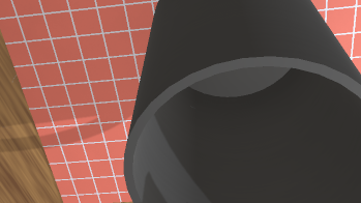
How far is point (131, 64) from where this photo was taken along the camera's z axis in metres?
0.245

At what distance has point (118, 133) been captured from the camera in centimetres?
27.2

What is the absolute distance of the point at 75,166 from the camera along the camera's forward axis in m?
0.289

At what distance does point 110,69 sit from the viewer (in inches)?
9.73

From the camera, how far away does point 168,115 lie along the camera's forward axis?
0.206 m

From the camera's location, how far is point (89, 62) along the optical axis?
245mm

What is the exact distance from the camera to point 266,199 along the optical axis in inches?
7.13

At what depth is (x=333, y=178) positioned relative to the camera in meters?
0.166

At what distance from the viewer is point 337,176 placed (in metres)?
0.165
